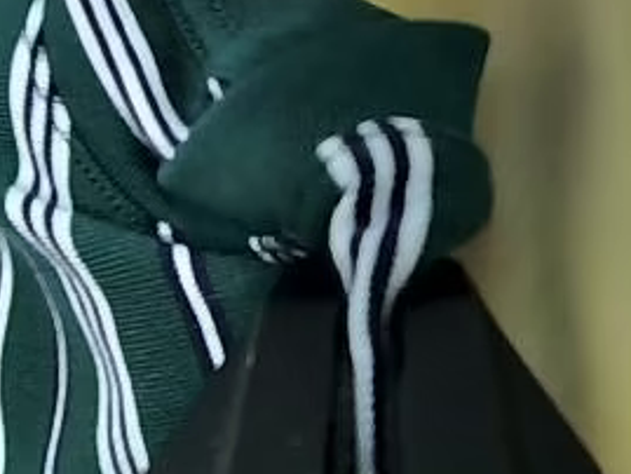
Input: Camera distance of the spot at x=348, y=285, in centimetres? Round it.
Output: 7 centimetres or so.
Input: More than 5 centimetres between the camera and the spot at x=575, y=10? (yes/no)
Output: yes
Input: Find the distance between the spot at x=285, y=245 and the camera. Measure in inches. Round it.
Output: It's 3 inches away.
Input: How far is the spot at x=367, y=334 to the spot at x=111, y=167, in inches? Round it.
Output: Somewhere around 2 inches.
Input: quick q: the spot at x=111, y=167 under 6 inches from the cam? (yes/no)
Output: yes
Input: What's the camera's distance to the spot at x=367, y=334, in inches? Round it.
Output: Somewhere near 3 inches.
